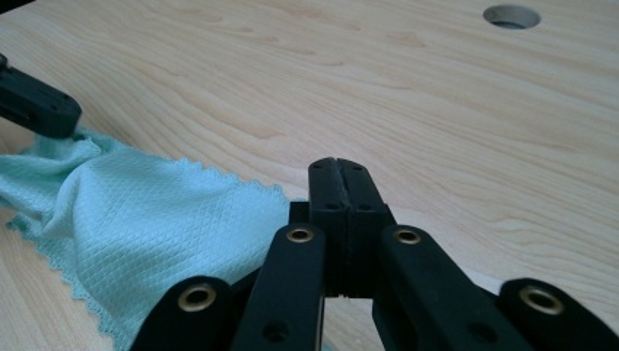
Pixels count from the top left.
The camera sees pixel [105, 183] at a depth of 0.150m.
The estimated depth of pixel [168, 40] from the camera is 0.339m.
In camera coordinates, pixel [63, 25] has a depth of 0.386m.
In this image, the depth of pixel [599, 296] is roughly 0.146m.
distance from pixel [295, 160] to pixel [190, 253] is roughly 0.109m
